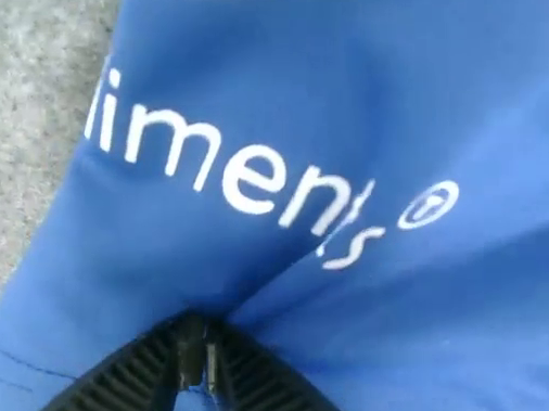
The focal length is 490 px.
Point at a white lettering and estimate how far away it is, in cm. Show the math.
Location: (237, 171)
Endpoints: (238, 209), (268, 147)
Size in pixels = sqrt((268 - 238)^2 + (209 - 147)^2) = 69 px
Real size ≈ 1.9 cm
Depth = focal length * real size / size in pixels = 490 * 1.9 / 69 = 13.5 cm
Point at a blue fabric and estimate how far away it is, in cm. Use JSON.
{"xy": [361, 203], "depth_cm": 13.4}
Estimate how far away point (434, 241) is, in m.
0.136
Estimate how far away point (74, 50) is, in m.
0.159
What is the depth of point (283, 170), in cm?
13.2
